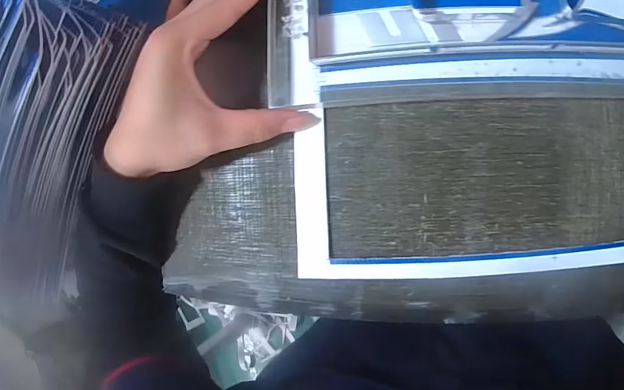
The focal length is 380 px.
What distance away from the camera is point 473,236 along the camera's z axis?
20.1cm

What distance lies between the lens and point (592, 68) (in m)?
0.148

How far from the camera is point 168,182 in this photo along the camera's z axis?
23.0 cm

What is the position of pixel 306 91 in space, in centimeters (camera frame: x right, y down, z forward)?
(-0.4, -6.0, 21.4)

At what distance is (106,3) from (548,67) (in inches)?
14.28

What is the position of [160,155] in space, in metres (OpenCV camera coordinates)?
(-0.088, -0.022, 0.206)

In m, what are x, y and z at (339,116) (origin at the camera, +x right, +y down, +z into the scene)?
(0.016, -0.046, 0.218)

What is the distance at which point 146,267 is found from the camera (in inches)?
10.20

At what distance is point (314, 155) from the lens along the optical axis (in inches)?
8.78

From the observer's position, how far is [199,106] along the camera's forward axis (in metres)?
0.199

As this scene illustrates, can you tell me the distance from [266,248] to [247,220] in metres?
0.022

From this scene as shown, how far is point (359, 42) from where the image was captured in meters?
0.202

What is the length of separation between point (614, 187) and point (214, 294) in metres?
0.275

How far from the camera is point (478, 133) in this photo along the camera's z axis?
195 mm

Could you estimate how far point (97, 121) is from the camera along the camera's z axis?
242 millimetres

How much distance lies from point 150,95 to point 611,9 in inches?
11.22

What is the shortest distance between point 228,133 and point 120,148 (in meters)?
0.071
